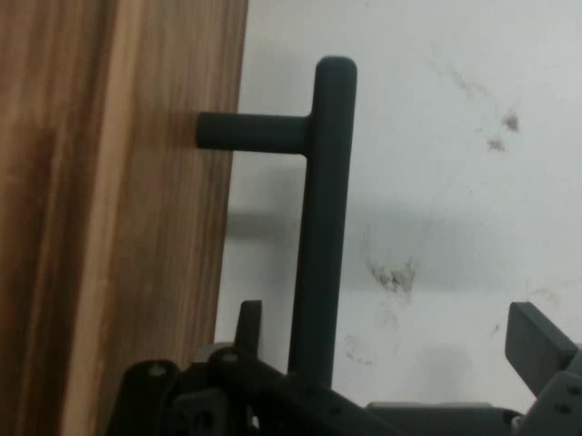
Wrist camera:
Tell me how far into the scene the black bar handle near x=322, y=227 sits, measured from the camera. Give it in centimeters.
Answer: 18.3 centimetres
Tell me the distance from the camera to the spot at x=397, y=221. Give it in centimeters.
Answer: 25.2 centimetres
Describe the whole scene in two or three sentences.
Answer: A dark bar handle sticks out from a brown wooden panel on the left side of the view. Behind it is a pale surface with several dark smudges. Parts of a black gripper show along the bottom and at the lower right.
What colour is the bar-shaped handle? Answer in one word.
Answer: Black
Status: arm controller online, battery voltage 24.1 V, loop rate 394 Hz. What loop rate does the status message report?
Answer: 394 Hz
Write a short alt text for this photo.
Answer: Robot gripper near a handle on wood
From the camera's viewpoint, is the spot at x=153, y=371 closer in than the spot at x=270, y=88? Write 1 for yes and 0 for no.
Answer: 1
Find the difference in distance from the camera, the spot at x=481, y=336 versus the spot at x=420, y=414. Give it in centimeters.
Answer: 13.0 centimetres
